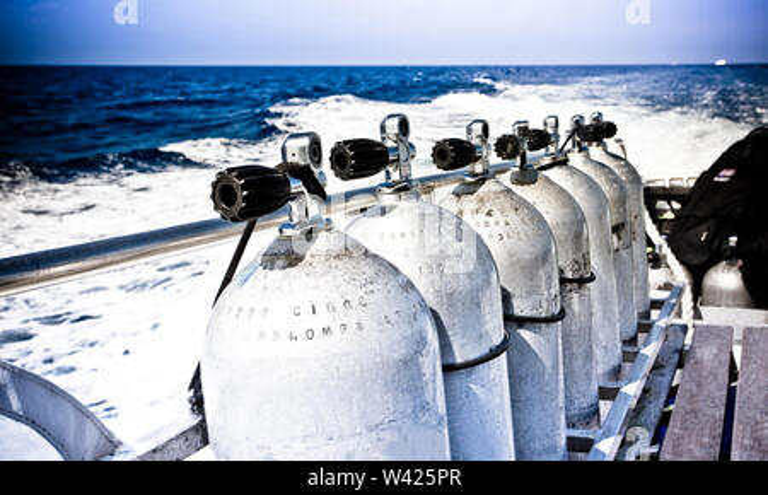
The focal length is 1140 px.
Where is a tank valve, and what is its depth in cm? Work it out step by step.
Location: (277, 186)
Edges: (214, 205), (323, 174)
Span in pixels = √((323 - 214)² + (205 - 174)²) = 113 px
Real span ≈ 9.6 cm
Depth = focal length · real span / span in pixels = 1140 · 9.6 / 113 = 96.8 cm
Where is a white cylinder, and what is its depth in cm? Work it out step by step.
Location: (523, 299)
Edges: (495, 180), (553, 456)
Span in pixels = √((553 - 495)² + (456 - 180)²) = 282 px
Real span ≈ 33.2 cm
Depth = focal length · real span / span in pixels = 1140 · 33.2 / 282 = 134.2 cm
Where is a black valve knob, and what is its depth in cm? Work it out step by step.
Location: (250, 192)
Edges: (210, 197), (289, 186)
Span in pixels = √((289 - 210)² + (197 - 186)²) = 80 px
Real span ≈ 6.5 cm
Depth = focal length · real span / span in pixels = 1140 · 6.5 / 80 = 92.6 cm
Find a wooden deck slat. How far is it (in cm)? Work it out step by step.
Location: (700, 398)
Edges: (686, 460), (717, 326)
Span in pixels = √((717 - 686)² + (460 - 326)²) = 138 px
Real span ≈ 21.8 cm
Depth = focal length · real span / span in pixels = 1140 · 21.8 / 138 = 180.1 cm
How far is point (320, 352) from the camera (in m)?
0.940
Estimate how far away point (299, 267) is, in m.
0.980
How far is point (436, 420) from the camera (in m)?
1.004
